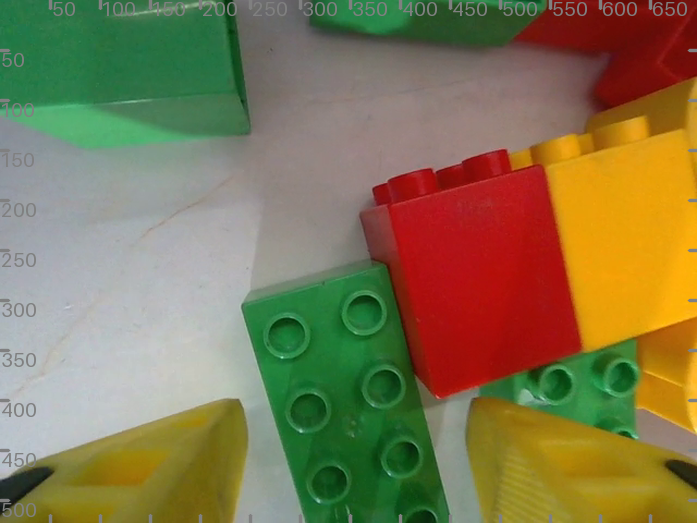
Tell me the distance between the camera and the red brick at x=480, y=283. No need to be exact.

8 cm

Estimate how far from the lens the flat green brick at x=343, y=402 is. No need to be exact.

9 cm

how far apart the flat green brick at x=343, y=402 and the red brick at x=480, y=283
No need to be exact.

4 cm

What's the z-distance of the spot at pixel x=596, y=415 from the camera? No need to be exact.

10 cm

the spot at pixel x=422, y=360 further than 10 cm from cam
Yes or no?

No

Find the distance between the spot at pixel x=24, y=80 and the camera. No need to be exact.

7 cm

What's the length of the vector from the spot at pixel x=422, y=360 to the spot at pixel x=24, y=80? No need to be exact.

8 cm

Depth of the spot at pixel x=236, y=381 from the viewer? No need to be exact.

11 cm

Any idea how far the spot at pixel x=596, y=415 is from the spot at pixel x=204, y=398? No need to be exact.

9 cm

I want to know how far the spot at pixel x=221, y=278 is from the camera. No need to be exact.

10 cm

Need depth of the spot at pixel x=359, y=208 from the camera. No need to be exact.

11 cm

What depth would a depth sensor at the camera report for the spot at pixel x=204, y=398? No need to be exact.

11 cm

